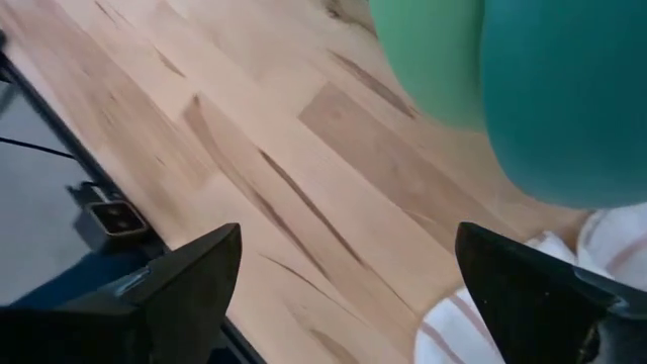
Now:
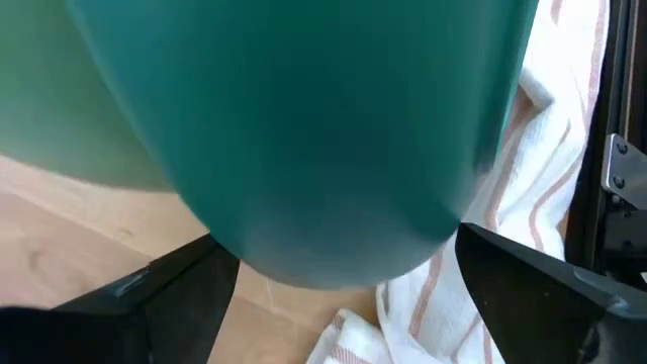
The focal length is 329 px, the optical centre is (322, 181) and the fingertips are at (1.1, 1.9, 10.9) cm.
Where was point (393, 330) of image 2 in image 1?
[587, 257]
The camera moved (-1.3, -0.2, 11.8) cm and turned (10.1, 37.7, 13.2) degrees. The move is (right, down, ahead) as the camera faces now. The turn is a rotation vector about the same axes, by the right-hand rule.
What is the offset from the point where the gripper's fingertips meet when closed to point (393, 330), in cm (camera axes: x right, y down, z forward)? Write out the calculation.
Match in image 1: (587, 257)
Lens distortion: small
Without the rotation = (587, 257) rotated by (-10.1, -37.7, -13.2) degrees = (347, 267)
Disparity in y = 267 − 330 = -63 px
Pixels from centre = 267 − 181 = 86 px
Depth = (focal length × move down − pixels from centre × move ahead) ÷ disparity = (329 × (-0.2) − 86 × 11.8) ÷ (-63) = (-65.8 − 1014.8) ÷ (-63) = -1080.6 ÷ (-63) = 17.2 cm
Right of the camera = (x − centre x) × depth ÷ focal length = (393 − 322) × 17.2 ÷ 329 = 3.7 cm
Down from the camera = (y − centre y) × depth ÷ focal length = (330 − 181) × 17.2 ÷ 329 = 7.8 cm
Offset = (right, down, depth) − fingertips = (3.7, 7.8, 17.2) − (1.1, 1.9, 10.9) = (2.6, 5.9, 6.3) cm
Between the fingers? no
